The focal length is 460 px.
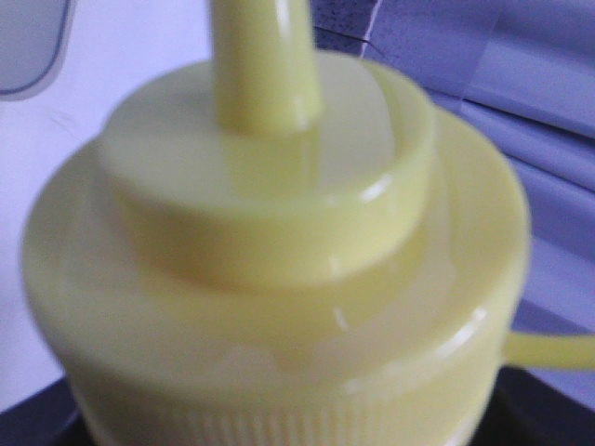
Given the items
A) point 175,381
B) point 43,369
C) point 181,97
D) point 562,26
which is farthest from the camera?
point 562,26

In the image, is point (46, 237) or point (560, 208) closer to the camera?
point (46, 237)

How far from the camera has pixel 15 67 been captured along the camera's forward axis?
16.0 cm

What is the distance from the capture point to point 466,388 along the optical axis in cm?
4.6

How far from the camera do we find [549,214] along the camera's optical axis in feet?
2.75

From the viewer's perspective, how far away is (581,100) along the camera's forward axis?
0.78 meters

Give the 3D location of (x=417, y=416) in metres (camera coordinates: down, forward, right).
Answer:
(0.019, 0.043, 0.011)

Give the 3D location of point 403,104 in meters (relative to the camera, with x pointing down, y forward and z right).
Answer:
(-0.022, 0.096, 0.023)

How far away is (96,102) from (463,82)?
2.104 feet

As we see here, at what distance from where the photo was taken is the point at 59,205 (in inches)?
2.17

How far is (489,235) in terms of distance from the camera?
72mm

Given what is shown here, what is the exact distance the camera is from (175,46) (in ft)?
0.90

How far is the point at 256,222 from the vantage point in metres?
0.04

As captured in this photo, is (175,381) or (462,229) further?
(462,229)

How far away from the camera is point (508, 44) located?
83.1 centimetres

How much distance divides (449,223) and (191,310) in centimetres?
4.0

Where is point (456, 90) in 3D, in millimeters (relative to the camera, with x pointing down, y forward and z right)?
(-188, 713, 251)

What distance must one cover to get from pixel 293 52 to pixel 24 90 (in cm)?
15.2

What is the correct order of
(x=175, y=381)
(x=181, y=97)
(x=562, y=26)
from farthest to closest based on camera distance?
(x=562, y=26)
(x=181, y=97)
(x=175, y=381)

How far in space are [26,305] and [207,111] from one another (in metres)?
0.25

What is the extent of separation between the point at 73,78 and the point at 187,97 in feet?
0.64

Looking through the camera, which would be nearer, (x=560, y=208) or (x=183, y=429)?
(x=183, y=429)
